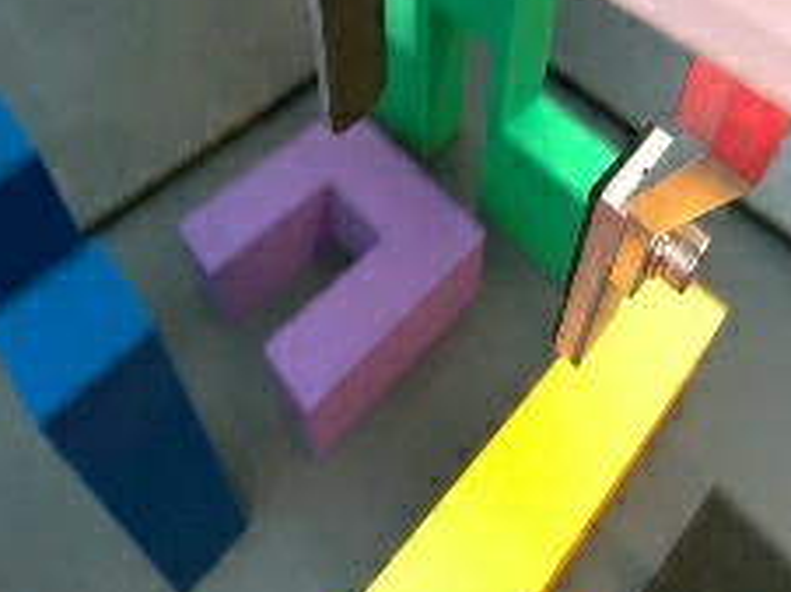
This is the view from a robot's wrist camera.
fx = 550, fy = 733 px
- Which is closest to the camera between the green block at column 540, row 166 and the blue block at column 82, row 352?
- I'd say the blue block.
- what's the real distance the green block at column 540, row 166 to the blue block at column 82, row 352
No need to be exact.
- Around 19 centimetres.
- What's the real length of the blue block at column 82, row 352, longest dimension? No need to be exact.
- around 10 centimetres
